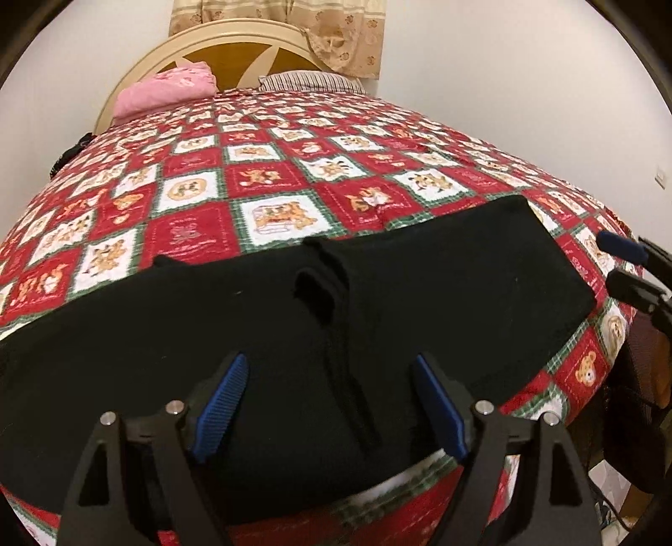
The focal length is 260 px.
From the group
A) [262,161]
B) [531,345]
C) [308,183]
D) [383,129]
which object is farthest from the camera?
[383,129]

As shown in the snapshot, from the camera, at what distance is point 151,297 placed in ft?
0.434

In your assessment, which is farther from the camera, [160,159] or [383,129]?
[383,129]

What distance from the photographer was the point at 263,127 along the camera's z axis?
46.0 centimetres

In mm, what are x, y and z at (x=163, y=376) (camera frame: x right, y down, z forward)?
(-85, 46, 108)

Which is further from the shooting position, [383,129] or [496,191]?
[383,129]

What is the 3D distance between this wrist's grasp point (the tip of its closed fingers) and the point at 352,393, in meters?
0.027

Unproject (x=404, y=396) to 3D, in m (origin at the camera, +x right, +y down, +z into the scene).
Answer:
(0.036, 0.051, 0.108)

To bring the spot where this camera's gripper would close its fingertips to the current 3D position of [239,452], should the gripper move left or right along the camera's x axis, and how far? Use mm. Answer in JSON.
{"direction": "left", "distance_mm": 37}

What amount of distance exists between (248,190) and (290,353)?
0.212 m

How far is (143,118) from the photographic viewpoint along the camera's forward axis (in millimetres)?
761

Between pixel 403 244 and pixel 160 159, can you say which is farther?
pixel 160 159

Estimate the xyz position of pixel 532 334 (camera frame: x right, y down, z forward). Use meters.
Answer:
(0.143, 0.033, 0.135)

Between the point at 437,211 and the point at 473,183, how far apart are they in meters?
0.117

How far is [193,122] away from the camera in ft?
1.782

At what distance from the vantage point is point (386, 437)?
3.85 inches

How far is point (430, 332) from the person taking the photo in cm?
13.1

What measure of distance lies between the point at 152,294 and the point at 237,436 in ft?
0.330

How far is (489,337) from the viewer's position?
13.3 cm

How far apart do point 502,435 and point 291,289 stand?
4.98 inches

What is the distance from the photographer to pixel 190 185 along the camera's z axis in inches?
10.51

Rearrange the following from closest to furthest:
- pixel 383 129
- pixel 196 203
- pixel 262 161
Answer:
pixel 196 203 → pixel 262 161 → pixel 383 129

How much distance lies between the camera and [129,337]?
0.117 metres

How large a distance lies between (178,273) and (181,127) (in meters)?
0.648

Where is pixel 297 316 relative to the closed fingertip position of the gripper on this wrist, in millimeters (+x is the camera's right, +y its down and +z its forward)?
(-16, -19, 10)

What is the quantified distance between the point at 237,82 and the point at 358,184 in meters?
1.596

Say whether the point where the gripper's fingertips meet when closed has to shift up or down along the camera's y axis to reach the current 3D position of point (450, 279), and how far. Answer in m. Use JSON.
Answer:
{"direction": "up", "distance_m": 0.040}
